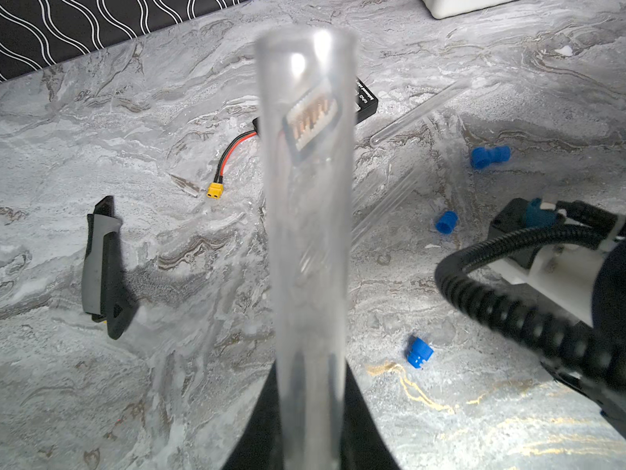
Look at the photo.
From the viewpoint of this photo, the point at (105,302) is 0.248m away.
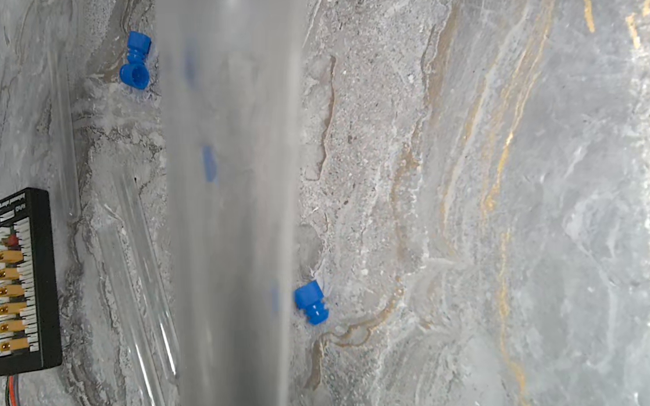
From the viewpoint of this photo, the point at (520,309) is 0.197m away.
